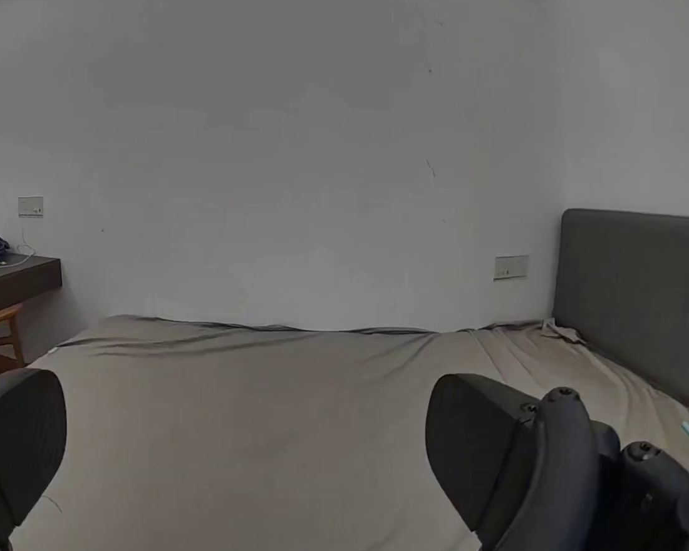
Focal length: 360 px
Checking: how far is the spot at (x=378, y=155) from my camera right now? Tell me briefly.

4.3 feet, roughly.

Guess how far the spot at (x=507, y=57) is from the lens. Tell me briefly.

Roughly 4.1 feet from the viewpoint.

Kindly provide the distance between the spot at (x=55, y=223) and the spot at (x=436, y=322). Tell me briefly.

They're about 5.8 feet apart.

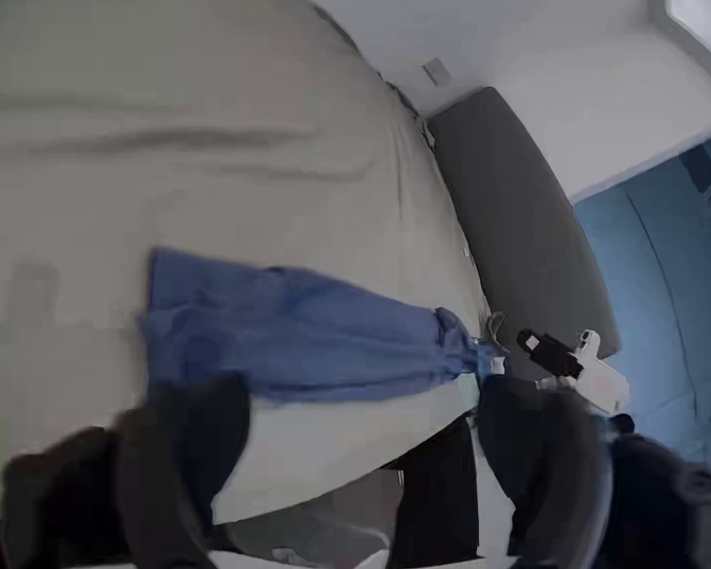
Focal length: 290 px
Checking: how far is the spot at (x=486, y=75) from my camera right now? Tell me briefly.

4.0 feet, roughly.

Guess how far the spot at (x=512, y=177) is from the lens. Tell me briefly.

Roughly 3.6 feet from the viewpoint.

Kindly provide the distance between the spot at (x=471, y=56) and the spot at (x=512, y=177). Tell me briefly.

They're about 2.4 feet apart.

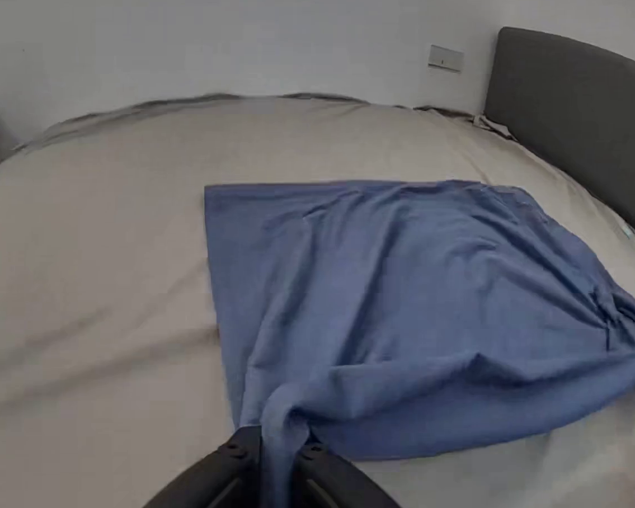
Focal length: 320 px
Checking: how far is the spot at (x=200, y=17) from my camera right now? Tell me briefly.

3.1 feet, roughly.

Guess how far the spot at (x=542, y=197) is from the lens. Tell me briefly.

Roughly 2.2 feet from the viewpoint.

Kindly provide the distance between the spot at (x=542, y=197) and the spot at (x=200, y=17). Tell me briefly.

They're about 4.1 feet apart.

